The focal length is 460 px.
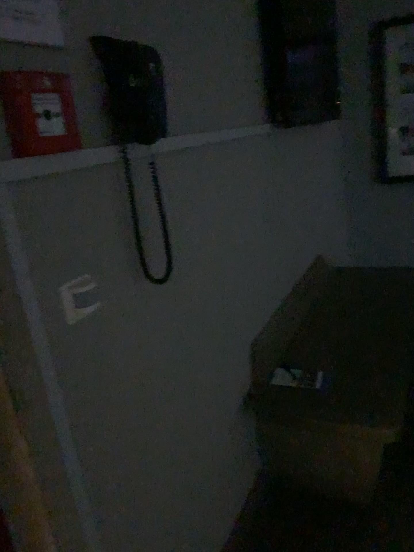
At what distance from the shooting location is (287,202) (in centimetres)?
246

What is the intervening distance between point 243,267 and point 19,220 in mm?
1201

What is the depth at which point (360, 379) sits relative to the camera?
1717 mm

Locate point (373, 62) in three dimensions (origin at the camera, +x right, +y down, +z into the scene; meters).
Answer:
(1.20, -1.49, 3.29)

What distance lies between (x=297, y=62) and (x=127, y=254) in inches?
69.6

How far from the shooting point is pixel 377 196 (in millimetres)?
3570

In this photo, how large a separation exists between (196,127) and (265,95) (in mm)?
744

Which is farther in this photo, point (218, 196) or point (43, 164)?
point (218, 196)

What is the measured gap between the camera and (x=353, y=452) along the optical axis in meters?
1.75

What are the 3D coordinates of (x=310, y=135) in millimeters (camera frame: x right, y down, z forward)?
(690, -885, 3021)

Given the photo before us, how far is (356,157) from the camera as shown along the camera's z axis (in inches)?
140

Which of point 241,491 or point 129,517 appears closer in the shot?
point 129,517

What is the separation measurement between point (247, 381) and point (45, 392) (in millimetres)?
1170

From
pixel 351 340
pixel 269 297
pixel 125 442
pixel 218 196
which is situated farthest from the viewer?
pixel 269 297

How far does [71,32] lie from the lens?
0.88 m

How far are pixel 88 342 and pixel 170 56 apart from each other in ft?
2.77

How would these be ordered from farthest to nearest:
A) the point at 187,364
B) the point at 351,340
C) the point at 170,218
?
1. the point at 351,340
2. the point at 187,364
3. the point at 170,218

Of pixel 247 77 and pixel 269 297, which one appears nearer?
pixel 247 77

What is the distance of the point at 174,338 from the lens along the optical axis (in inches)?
52.4

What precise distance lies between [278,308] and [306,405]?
0.73m

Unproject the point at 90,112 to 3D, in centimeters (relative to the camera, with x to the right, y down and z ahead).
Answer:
(-24, -33, 96)

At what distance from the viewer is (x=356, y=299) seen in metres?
2.46

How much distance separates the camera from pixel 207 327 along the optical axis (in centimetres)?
154
